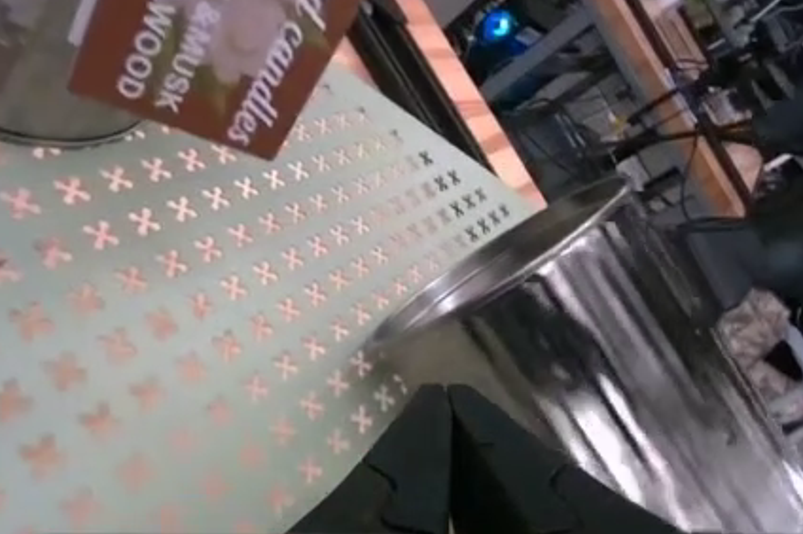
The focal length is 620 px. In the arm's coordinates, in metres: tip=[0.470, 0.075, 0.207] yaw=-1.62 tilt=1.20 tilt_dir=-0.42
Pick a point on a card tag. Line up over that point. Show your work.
Card tag: at (213, 36)
Spot straight below the gripper: (255, 519)
Gap right in the picture ≈ -0.061 m
Gap up in the picture ≈ 0.045 m
Picture right, in the arm's axes = (cos(yaw), sin(yaw)) = (cos(-1.62), sin(-1.62)) = (-0.049, -0.999)
Picture up, in the arm's axes = (-sin(yaw), cos(yaw)) = (0.999, -0.049)
Move = gap right · picture right + gap up · picture up = -0.061 · (-0.049, -0.999) + 0.045 · (0.999, -0.049) = (0.048, 0.059) m
Target = tip + move = (0.470, 0.075) + (0.048, 0.059) = (0.518, 0.134) m
Distance to move = √(0.048² + 0.059²) = 0.076 m
Lined up before the move (within 0.02 m)? 0.076 ≥ 0.02, so no
